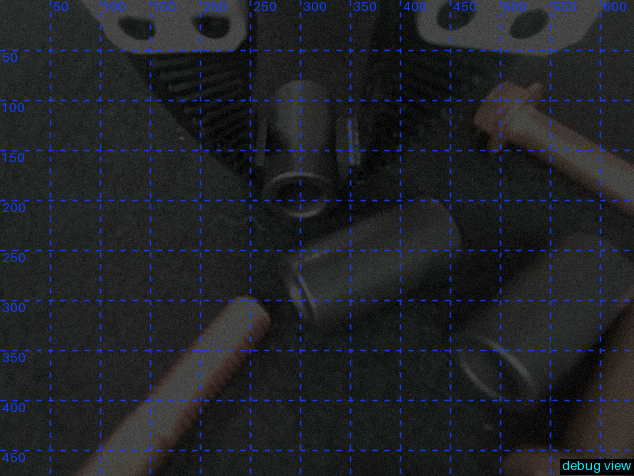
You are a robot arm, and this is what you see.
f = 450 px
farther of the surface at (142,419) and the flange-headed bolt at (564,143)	The flange-headed bolt at (564,143)
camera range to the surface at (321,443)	8.5 cm
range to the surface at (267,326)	9.8 cm
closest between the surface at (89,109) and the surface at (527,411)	The surface at (527,411)
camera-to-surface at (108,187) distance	11.7 cm
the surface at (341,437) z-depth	8.6 cm
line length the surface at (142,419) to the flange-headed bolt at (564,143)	11.8 cm
